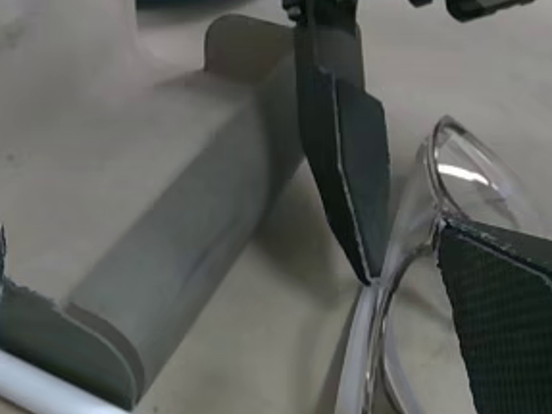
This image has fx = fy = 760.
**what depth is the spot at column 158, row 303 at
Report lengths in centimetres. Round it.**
17

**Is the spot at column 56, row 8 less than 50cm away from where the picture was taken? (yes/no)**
yes

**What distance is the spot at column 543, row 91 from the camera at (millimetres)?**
292

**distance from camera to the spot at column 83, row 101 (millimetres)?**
243

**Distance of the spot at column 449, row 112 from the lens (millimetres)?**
273

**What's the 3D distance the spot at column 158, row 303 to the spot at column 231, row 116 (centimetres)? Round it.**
7

